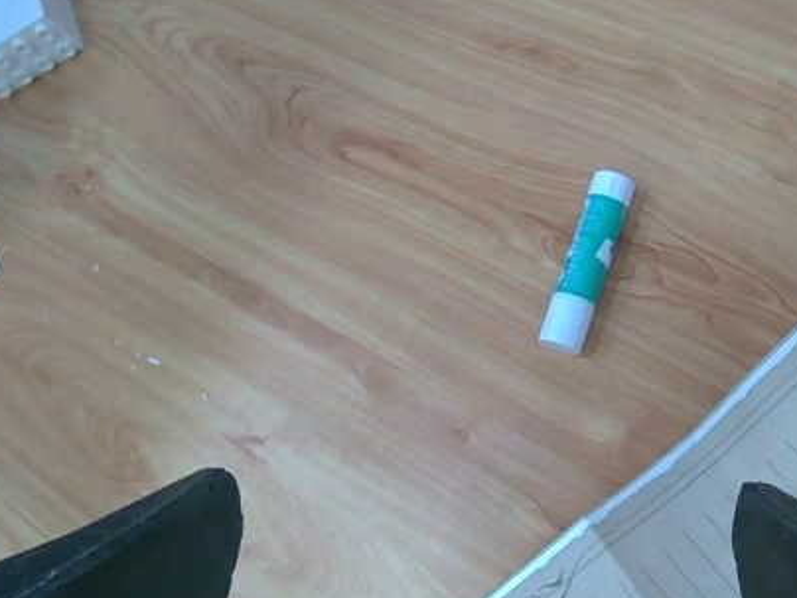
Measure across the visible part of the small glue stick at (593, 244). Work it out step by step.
Actual span ≈ 8.3 cm
Edges: (557, 350), (618, 175)
Span in the image = √((618 − 557)² + (350 − 175)²) = 185 px
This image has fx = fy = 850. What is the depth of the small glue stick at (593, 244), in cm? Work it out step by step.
Distance = focal length × actual span ÷ span in the image = 850 × 8.3 ÷ 185 = 38.1 cm
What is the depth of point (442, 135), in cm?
42.4
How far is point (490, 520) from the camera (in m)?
0.380
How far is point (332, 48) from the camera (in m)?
0.452
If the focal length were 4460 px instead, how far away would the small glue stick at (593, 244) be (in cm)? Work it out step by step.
Distance = focal length × actual span ÷ span in the image = 4460 × 8.3 ÷ 185 = 200.1 cm
